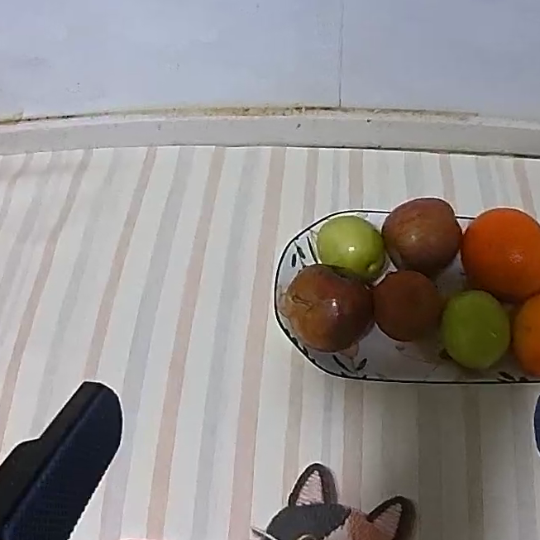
Operator: For my lab report, what is the width of the brown fruit at column 406, row 301? Report lengths in cm.
Robot: 5.2
